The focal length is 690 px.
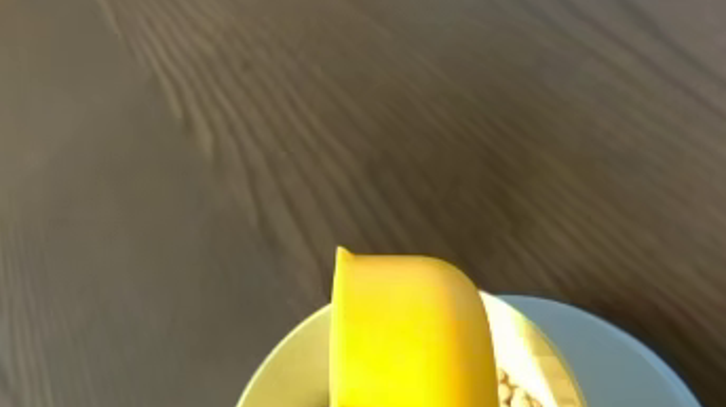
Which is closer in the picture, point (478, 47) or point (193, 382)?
point (193, 382)

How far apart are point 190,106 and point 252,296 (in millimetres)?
185

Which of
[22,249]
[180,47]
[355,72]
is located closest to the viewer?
[355,72]

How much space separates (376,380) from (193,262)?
0.307m

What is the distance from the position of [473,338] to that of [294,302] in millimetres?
237

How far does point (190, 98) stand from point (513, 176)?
0.262 metres

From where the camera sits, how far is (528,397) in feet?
0.749

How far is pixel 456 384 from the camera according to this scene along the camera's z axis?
11.8 cm

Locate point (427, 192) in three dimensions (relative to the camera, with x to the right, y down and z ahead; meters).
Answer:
(0.033, -0.005, 0.360)

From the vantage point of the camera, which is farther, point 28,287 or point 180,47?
point 180,47

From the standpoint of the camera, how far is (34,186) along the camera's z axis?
1.724 ft

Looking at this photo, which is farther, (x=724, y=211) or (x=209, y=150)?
(x=209, y=150)

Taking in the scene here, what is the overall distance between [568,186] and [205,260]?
0.206 meters

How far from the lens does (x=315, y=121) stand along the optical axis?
429mm

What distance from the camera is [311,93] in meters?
0.445

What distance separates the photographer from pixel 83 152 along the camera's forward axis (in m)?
0.521

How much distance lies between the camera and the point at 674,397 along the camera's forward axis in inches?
8.76

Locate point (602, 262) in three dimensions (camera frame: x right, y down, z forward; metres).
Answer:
(0.102, 0.026, 0.300)

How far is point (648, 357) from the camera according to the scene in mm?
235

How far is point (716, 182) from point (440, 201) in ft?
0.403

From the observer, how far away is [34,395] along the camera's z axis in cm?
39.5

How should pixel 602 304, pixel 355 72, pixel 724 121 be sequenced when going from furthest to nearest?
pixel 355 72 → pixel 724 121 → pixel 602 304

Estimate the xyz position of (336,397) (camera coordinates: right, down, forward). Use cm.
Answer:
(-0.5, 3.3, 11.4)
